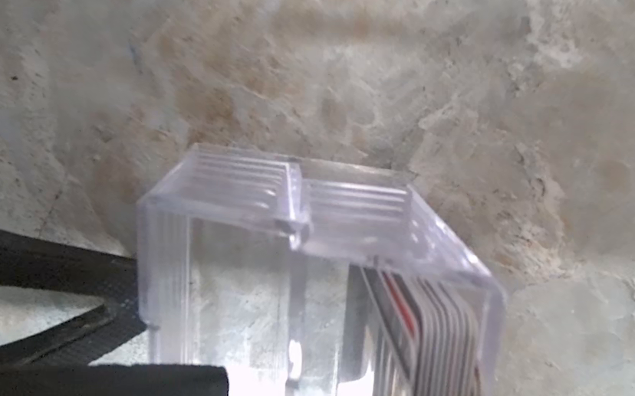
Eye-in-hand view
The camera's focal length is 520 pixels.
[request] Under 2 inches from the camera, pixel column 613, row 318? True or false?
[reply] False.
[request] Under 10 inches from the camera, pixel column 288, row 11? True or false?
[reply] True.
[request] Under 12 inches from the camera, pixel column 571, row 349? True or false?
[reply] True.
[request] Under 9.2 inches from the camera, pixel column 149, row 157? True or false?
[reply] True.
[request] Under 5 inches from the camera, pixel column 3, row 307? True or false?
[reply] False.
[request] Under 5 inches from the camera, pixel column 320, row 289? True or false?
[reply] False.
